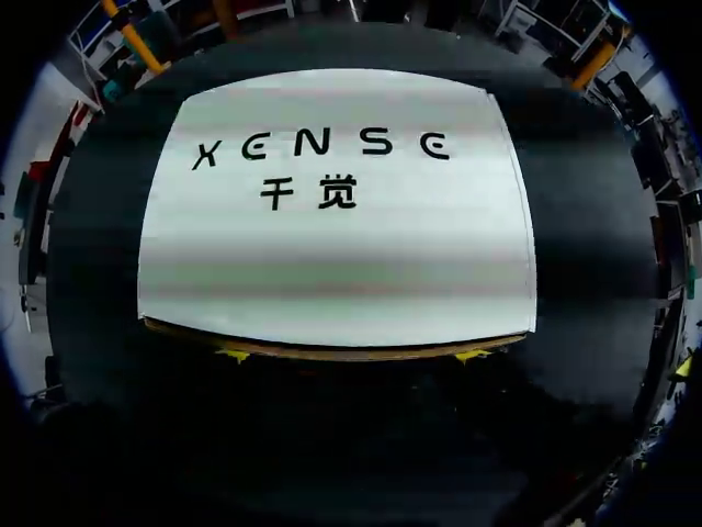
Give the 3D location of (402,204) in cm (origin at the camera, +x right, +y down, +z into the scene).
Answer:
(1.8, -1.9, 8.0)

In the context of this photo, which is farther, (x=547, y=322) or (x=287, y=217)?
(x=547, y=322)

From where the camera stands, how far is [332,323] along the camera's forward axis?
7.4cm

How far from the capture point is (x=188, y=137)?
0.277 ft

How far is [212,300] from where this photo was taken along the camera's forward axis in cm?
7.4

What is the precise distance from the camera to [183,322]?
0.235 ft

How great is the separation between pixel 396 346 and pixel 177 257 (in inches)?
3.62

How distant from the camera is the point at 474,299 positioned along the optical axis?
0.08 meters

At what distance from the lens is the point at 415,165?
0.08 meters

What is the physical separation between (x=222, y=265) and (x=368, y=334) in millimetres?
58

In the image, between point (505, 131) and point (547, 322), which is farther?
point (547, 322)

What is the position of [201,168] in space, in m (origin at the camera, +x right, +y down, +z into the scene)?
(-0.067, -0.040, 0.082)

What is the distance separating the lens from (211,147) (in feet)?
0.27

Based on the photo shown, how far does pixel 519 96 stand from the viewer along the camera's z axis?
141mm

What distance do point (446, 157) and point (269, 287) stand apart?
8.5 cm

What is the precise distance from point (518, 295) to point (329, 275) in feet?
0.25

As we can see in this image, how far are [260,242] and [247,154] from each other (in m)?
0.04

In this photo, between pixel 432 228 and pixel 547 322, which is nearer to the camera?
pixel 432 228

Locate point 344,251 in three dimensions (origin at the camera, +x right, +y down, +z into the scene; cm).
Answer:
(-0.3, -0.2, 7.7)

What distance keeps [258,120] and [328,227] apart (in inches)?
2.50

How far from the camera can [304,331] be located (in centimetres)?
7.3
